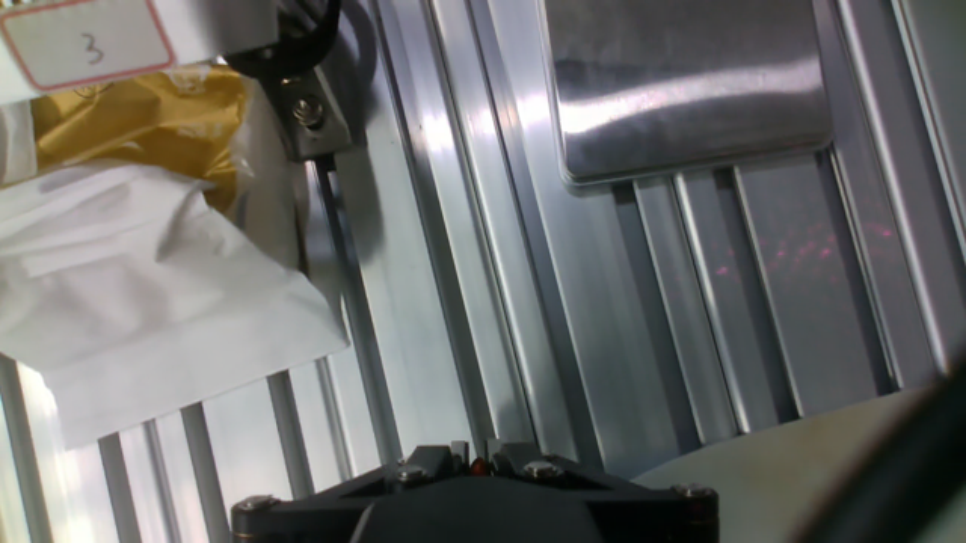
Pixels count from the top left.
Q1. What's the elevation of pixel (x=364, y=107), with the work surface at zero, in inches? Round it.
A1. 0 inches.

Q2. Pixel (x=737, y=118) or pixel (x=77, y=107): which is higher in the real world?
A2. Pixel (x=77, y=107).

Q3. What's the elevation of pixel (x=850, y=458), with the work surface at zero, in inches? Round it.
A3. 0 inches.

